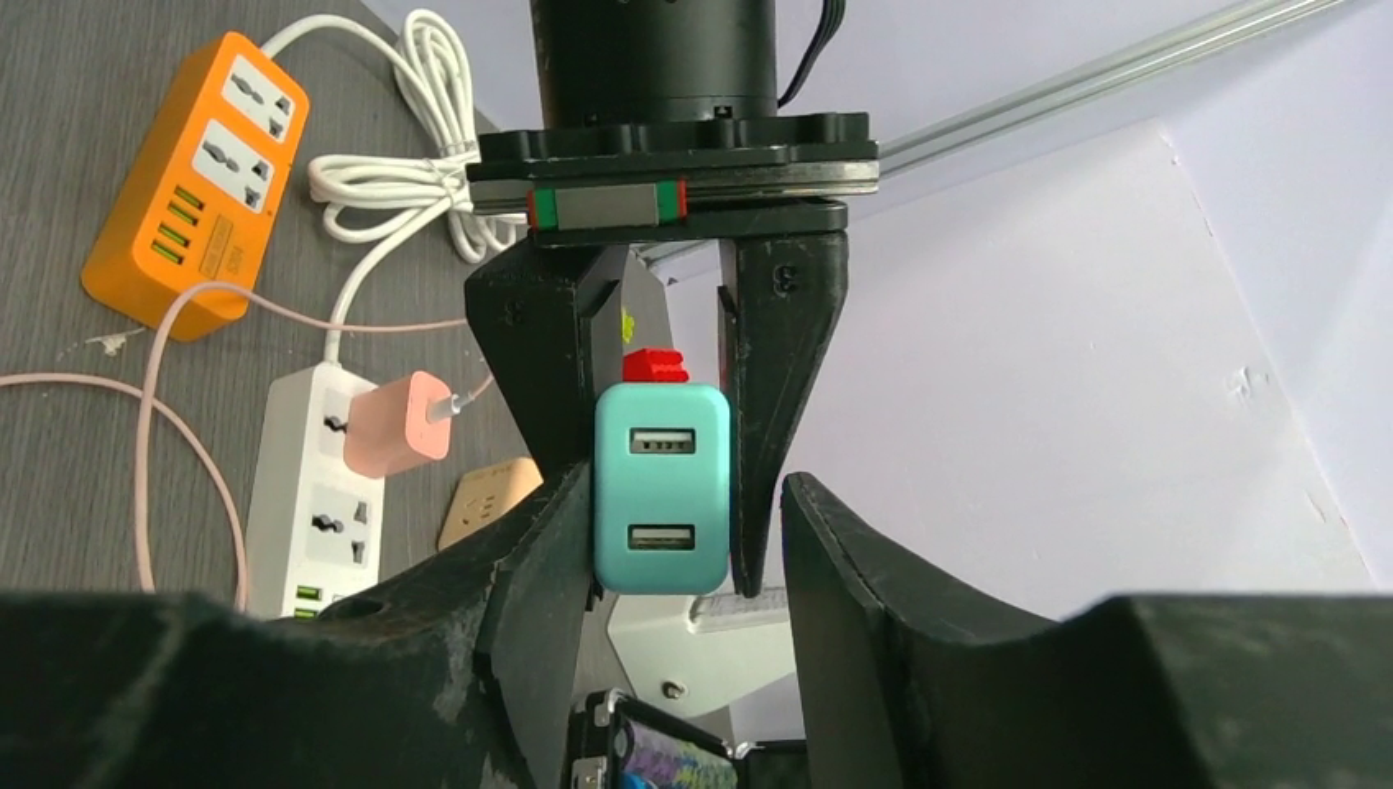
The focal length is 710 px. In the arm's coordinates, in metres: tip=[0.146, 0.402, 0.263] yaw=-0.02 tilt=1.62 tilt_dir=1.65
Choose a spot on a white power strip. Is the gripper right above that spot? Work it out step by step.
White power strip: pixel (316, 502)
Spot straight below the gripper: (685, 476)
Error right in the image ≈ 0.052 m (measured in the arm's xy plane; from this camera angle, the point appears left of the landing spot)
Error up in the image ≈ 0.100 m (measured in the arm's xy plane; from this camera angle, the point appears below the landing spot)
Image right, in the arm's axes = (cos(yaw), sin(yaw)) = (cos(-0.02), sin(-0.02)) = (1.000, -0.020)
Image up, in the arm's axes = (-sin(yaw), cos(yaw)) = (0.020, 1.000)
Move = error right × image right + error up × image up = 0.052 × (1.000, -0.020) + 0.100 × (0.020, 1.000) = (0.054, 0.099) m
New position = tip + move = (0.146, 0.402) + (0.054, 0.099) = (0.200, 0.501) m
Length of the move = √(0.054² + 0.099²) = 0.113 m
Lined up (within 0.02 m)? 0.113 ≥ 0.02, so no
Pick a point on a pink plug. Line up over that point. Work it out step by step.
Pink plug: pixel (398, 415)
Spot straight below the gripper: (685, 476)
Error right in the image ≈ 0.049 m (measured in the arm's xy plane; from this camera angle, the point appears left of the landing spot)
Error up in the image ≈ 0.137 m
Image right, in the arm's axes = (cos(yaw), sin(yaw)) = (cos(-0.02), sin(-0.02)) = (1.000, -0.020)
Image up, in the arm's axes = (-sin(yaw), cos(yaw)) = (0.020, 1.000)
Move = error right × image right + error up × image up = 0.049 × (1.000, -0.020) + 0.137 × (0.020, 1.000) = (0.052, 0.136) m
New position = tip + move = (0.146, 0.402) + (0.052, 0.136) = (0.198, 0.538) m
Length of the move = √(0.052² + 0.136²) = 0.146 m
Already lined up (within 0.02 m)? 0.146 ≥ 0.02, so no
